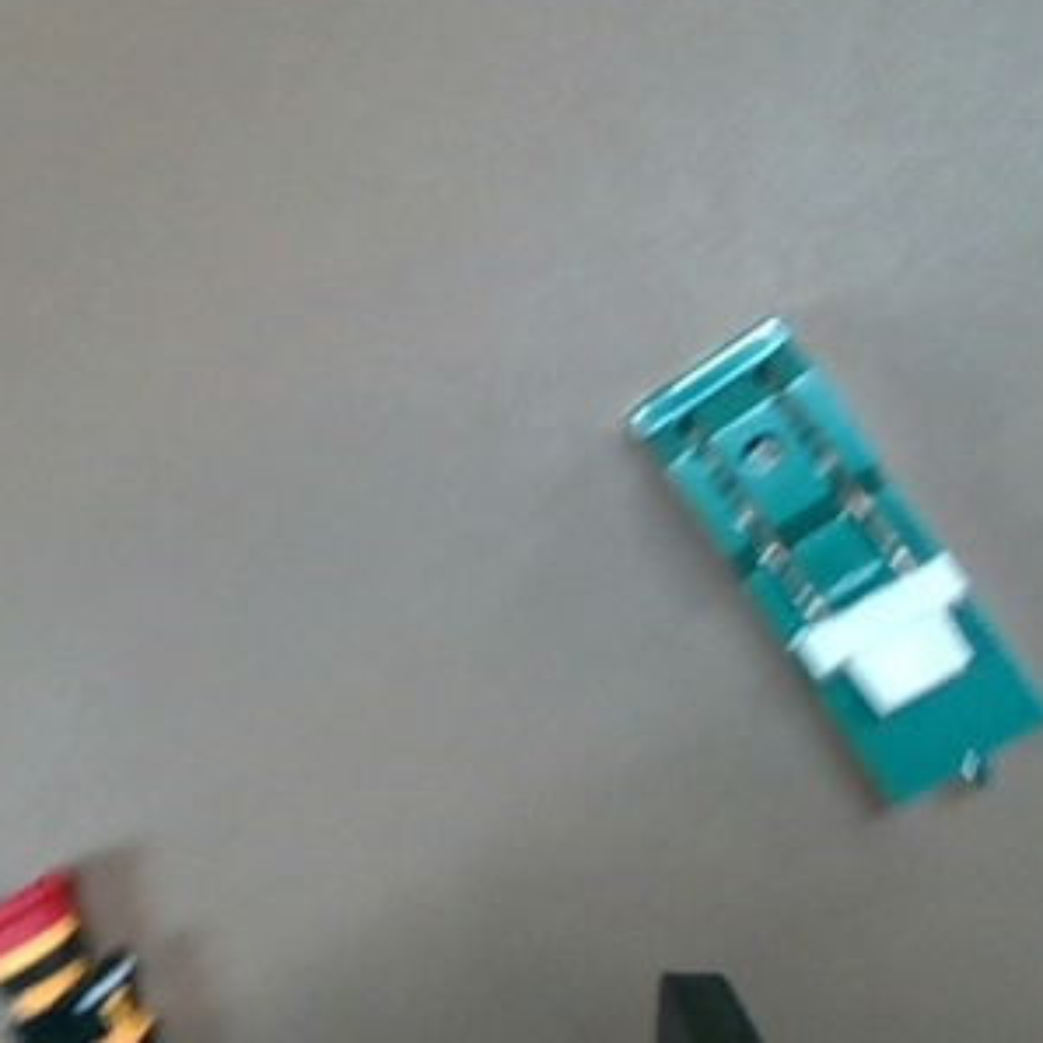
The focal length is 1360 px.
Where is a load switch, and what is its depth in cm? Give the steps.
Position in the image: (841, 561)
Opposite edges: (701, 363), (984, 775)
Span in the image = √((984 − 701)² + (775 − 363)²) = 500 px
Physical span ≈ 12.2 cm
Distance from the camera = focal length × physical span ÷ span in the image = 1360 × 12.2 ÷ 500 = 33.2 cm
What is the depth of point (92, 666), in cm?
41.9
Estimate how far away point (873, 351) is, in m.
0.357
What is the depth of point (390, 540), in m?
0.393
